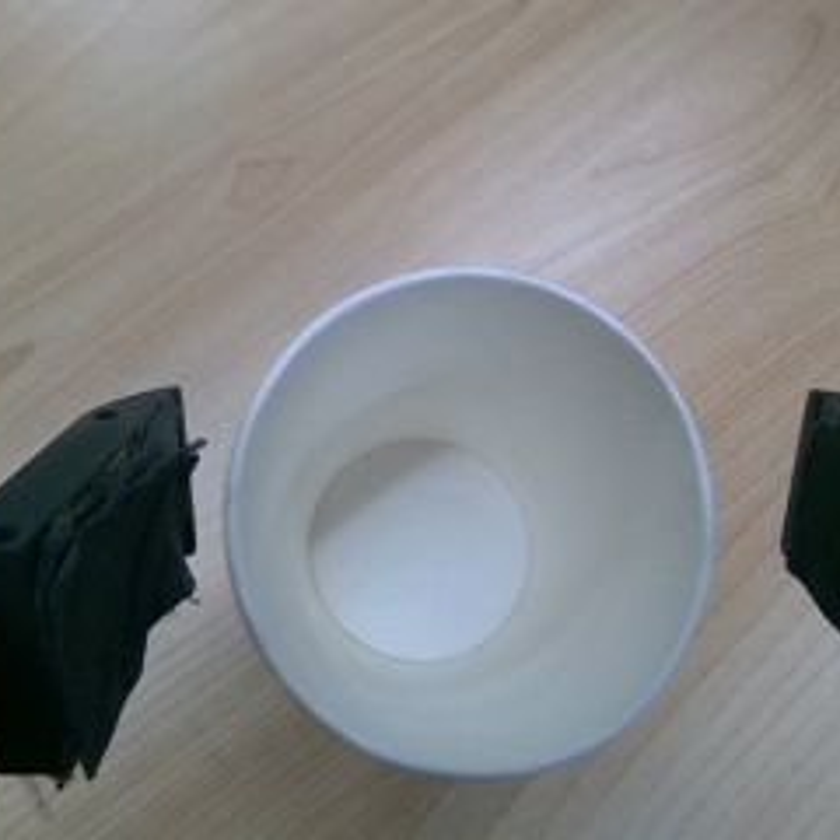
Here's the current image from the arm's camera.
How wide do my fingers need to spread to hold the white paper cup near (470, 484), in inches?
About 2.7 in.
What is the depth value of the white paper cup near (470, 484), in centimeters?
About 19.0 cm from the camera.
